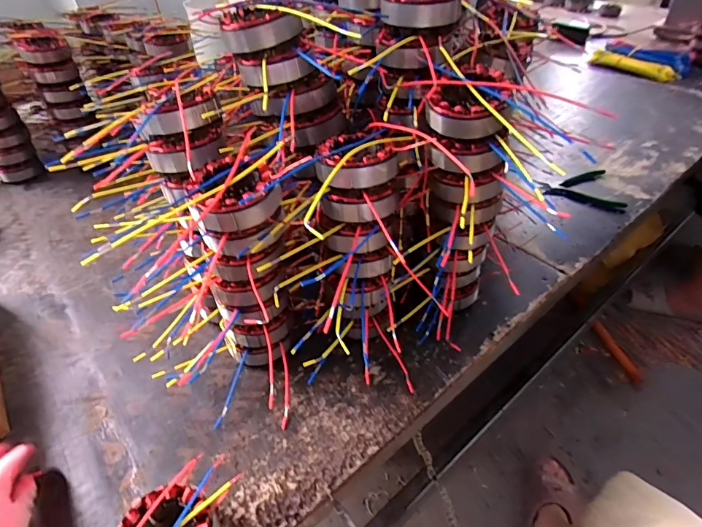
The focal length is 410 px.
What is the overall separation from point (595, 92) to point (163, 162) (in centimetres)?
127.9

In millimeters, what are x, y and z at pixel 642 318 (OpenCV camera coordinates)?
(825, 155, 1179)

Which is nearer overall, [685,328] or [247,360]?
[247,360]

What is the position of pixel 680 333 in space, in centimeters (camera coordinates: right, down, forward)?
(89.0, 19.0, 112.6)

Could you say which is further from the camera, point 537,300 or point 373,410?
point 537,300

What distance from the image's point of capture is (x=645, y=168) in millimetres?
835

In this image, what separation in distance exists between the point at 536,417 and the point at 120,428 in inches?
35.69

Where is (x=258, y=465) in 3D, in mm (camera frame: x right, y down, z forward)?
(-99, 217, 447)

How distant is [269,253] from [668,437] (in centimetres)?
107.2

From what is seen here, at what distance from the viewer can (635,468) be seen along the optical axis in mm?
938

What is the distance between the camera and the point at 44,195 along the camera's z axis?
0.873 meters

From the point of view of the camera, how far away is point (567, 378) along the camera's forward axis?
1069mm

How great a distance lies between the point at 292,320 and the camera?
52.9 centimetres

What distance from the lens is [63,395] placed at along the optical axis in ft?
1.703

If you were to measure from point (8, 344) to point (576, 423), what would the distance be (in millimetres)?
1138

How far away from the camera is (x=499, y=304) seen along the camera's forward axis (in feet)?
1.961

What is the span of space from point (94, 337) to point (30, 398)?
0.337ft

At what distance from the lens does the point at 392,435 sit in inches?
18.38

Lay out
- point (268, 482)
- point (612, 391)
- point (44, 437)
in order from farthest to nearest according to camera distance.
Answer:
1. point (612, 391)
2. point (44, 437)
3. point (268, 482)

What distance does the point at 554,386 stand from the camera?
3.478 feet

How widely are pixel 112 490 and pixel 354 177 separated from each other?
413 mm

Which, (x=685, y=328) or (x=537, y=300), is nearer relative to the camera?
(x=537, y=300)

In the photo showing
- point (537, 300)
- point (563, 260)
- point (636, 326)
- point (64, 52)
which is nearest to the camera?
point (537, 300)
